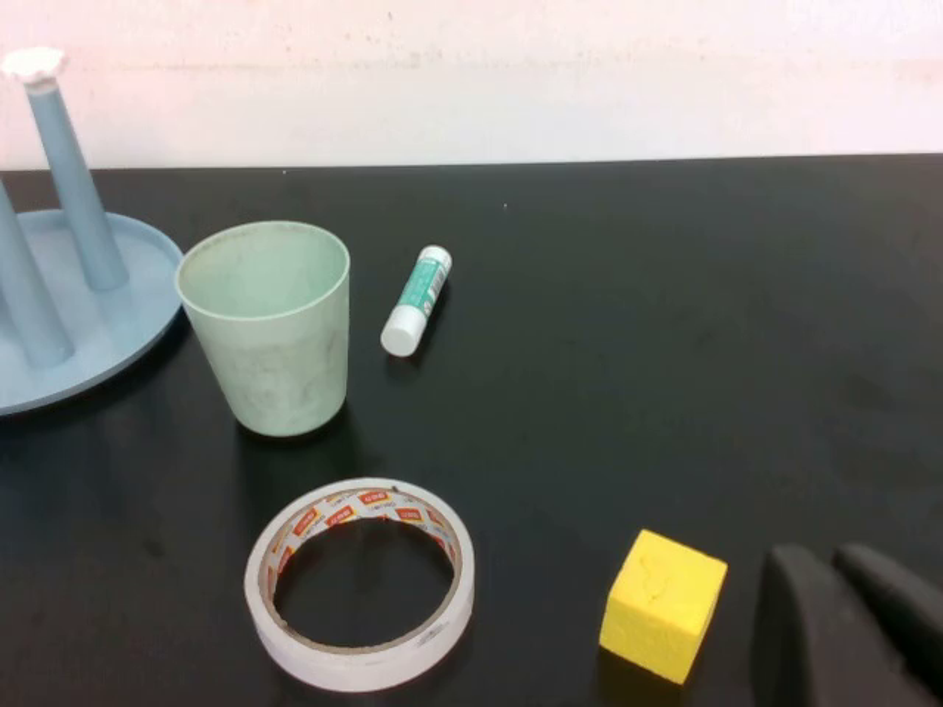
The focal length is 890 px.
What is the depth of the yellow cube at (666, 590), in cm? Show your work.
True size ≈ 5.0 cm
Edge pixels: (635, 664), (686, 546)
Size in the image = √((686 − 635)² + (664 − 546)²) = 129 px
Depth = focal length × true size ÷ size in the image = 890 × 5.0 ÷ 129 = 34.5 cm
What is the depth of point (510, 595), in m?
0.380
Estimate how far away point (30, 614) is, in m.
0.374
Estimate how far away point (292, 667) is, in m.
0.348
